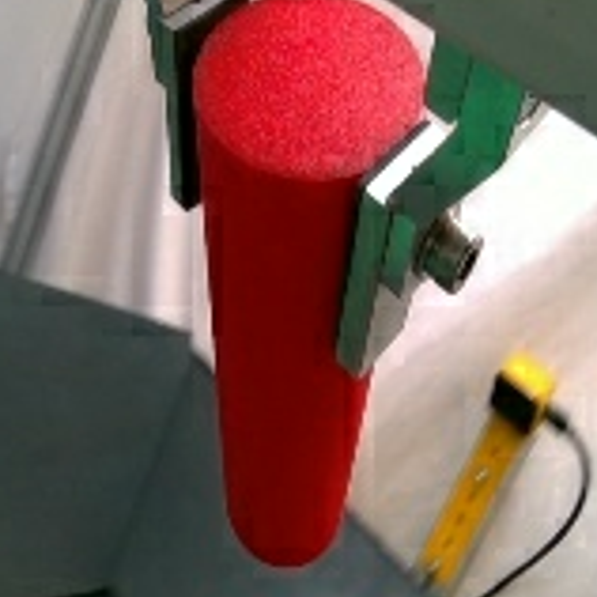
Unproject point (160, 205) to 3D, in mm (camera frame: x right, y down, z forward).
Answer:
(-203, -101, 868)

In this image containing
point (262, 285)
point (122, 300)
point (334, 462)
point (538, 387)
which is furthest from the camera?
point (122, 300)

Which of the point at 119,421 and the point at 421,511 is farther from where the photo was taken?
the point at 421,511

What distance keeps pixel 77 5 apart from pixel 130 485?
676 millimetres

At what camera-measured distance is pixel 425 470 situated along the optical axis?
62.4cm

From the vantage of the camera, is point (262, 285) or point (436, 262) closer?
point (436, 262)

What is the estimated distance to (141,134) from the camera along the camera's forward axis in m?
0.90

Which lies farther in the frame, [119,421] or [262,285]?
[119,421]

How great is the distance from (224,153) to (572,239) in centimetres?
55.8

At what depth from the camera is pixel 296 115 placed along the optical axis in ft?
0.39

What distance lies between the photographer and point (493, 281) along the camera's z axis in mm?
627

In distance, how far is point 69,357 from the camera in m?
0.51

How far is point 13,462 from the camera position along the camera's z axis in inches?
17.48

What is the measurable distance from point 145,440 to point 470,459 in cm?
32.0

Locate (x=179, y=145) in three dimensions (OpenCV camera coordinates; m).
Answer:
(-0.028, -0.027, 0.140)

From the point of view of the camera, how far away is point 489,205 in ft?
2.13

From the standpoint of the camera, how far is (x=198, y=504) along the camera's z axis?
1.829 ft

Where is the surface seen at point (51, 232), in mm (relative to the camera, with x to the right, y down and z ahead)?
(-415, -84, 967)

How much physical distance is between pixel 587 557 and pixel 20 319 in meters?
0.53

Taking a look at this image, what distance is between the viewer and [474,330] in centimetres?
62.3

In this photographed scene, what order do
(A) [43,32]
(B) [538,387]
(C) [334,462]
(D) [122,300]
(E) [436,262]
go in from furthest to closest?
(A) [43,32] → (D) [122,300] → (B) [538,387] → (C) [334,462] → (E) [436,262]

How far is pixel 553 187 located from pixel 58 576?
0.54 m

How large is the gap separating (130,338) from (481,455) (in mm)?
350
